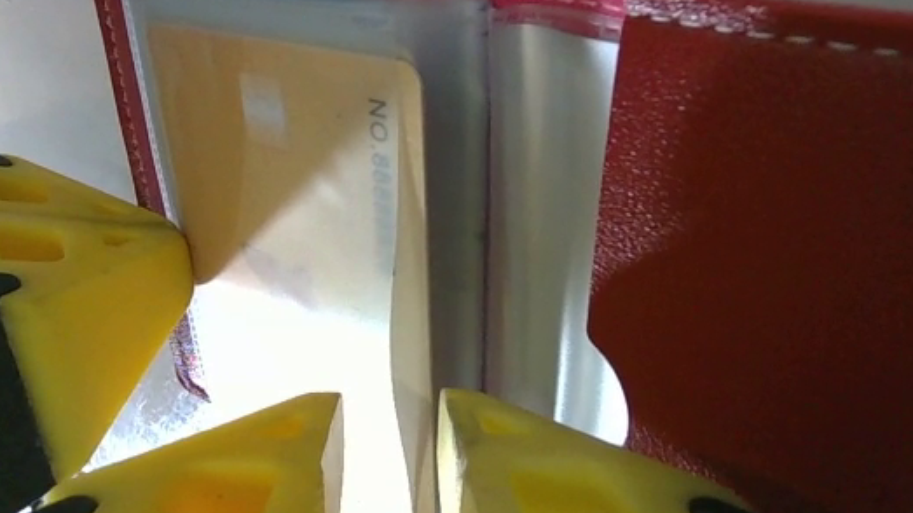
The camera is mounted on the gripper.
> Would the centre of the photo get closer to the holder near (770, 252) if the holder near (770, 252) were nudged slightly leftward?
yes
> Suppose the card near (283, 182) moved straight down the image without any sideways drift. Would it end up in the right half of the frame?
no
